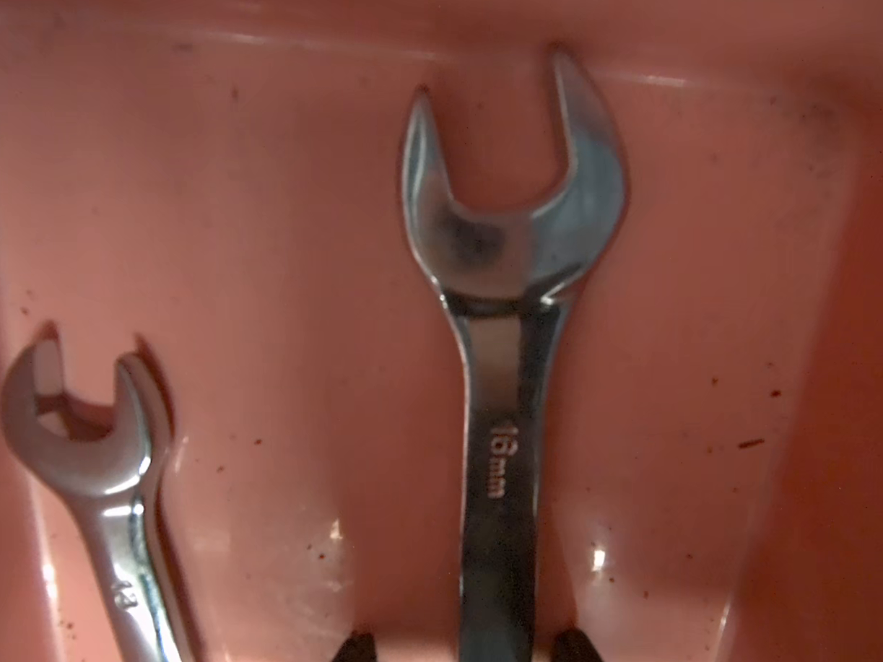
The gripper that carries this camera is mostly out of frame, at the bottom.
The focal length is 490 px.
My fingers vs the small wrench near (128, 551): how far apart, left to right, in cm? A rough figure will do. Tell me briefly. -> Approximately 6 cm to the left.
Quick one: in the hand's frame, is the small wrench near (128, 551) up or down from the tool line, and how far, in cm? A rough figure will do. Tell me briefly. -> 2 cm up in the wrist view.
how far to strafe and how far to raise or lower to aim at the large wrench near (499, 476)
I need it in cm. A rough figure will do. Answer in a sentence. -> You'd go 1 cm to the right and 4 cm up.
How far does the small wrench near (128, 551) lie from the point of view of this shot, in cm? A rough figure will do. Answer in a sentence. -> The camera is 9 cm from the small wrench near (128, 551).
